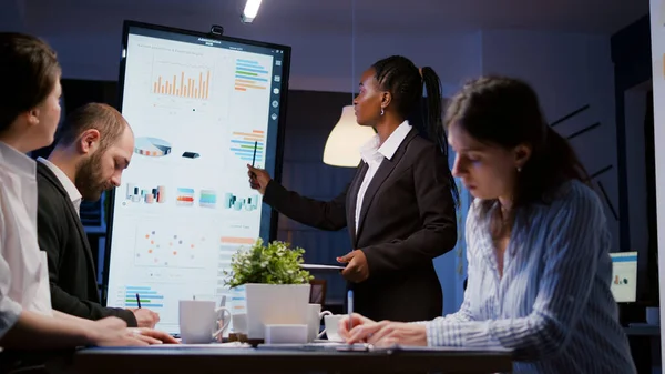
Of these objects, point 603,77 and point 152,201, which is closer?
point 152,201

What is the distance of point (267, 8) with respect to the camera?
649 centimetres

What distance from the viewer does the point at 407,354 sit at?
51.1 inches

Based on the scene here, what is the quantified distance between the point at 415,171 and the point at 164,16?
4.25 m

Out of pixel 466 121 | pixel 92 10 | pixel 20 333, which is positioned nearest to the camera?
pixel 20 333

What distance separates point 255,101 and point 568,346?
2.05 metres

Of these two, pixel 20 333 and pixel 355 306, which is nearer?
pixel 20 333

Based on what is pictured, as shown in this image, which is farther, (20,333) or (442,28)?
(442,28)

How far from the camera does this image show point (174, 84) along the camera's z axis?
10.8 feet

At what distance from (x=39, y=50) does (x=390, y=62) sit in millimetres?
1755

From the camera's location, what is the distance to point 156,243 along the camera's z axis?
3205 millimetres

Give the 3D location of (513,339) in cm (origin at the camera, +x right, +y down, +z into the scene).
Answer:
(33, 27, 152)

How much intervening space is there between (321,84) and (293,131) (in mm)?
3609

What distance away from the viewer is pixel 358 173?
317 cm

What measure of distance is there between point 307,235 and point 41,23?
521cm

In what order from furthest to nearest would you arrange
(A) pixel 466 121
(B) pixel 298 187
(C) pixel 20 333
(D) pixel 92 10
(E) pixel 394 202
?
(B) pixel 298 187, (D) pixel 92 10, (E) pixel 394 202, (A) pixel 466 121, (C) pixel 20 333

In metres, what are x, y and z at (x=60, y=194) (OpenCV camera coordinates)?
(-0.66, 0.02, 2.05)

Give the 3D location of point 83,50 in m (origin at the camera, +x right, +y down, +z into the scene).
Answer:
(-1.96, -1.07, 6.63)

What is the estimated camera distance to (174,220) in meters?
3.25

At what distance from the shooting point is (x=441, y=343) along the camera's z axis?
1.55 meters

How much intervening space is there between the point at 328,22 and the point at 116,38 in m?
1.68

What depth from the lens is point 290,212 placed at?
332 centimetres

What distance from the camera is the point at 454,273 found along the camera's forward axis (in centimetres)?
880
